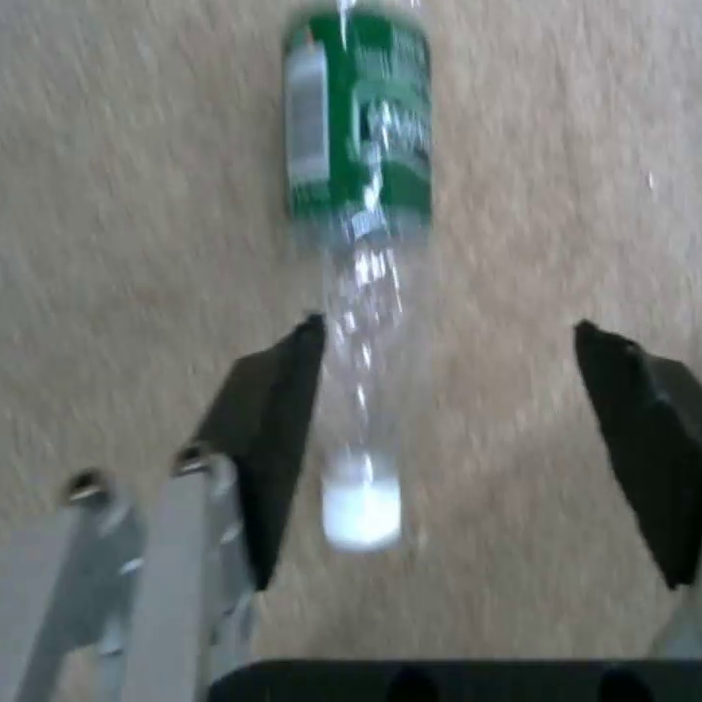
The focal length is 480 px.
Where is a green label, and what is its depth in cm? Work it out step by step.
Position in the image: (356, 66)
Endpoints: (286, 115), (430, 115)
Span in the image = 430 − 286 = 144 px
Real span ≈ 5.3 cm
Distance from the camera = focal length × real span / span in the image = 480 × 5.3 / 144 = 17.7 cm
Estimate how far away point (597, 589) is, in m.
0.304
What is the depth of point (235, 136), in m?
0.194
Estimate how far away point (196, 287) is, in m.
0.184
